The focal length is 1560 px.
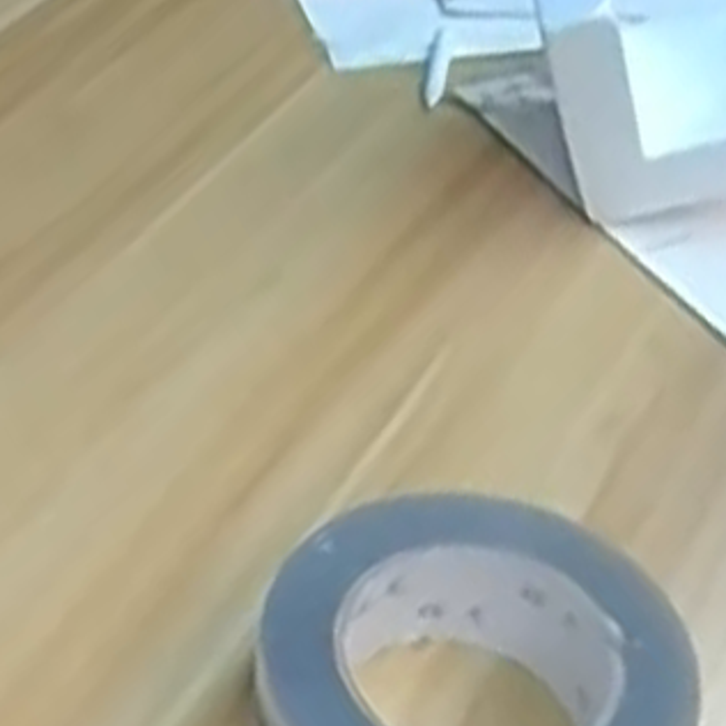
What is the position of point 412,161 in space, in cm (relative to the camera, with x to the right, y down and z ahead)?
(2.1, -8.6, 69.0)

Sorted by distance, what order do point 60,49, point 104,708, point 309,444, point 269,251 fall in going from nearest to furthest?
point 104,708
point 309,444
point 269,251
point 60,49

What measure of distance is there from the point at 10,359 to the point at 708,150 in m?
0.289

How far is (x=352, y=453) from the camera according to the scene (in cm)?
55.8

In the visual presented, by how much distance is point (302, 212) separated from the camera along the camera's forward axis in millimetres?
656

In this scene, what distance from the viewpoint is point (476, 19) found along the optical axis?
0.777 meters

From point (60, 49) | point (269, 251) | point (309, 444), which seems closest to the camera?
point (309, 444)

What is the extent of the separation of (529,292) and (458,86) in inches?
5.46

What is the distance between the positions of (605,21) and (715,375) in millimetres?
141

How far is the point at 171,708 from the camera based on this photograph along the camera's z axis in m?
0.464

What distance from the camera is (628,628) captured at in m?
0.448

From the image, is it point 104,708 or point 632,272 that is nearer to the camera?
point 104,708

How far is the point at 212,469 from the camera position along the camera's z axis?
54.5 centimetres

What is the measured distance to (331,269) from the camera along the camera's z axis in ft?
2.069

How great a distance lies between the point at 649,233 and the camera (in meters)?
0.664

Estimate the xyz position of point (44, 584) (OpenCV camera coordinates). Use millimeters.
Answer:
(-103, 72, 496)

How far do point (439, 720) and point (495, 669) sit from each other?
2.6 cm

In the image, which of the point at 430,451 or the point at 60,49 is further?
the point at 60,49

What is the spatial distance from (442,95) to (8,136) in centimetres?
19.7

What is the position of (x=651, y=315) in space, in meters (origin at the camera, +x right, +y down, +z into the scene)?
(0.113, -0.018, 0.635)

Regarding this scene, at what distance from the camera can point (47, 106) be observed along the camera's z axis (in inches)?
27.13

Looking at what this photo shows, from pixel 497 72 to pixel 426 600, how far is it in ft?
1.116
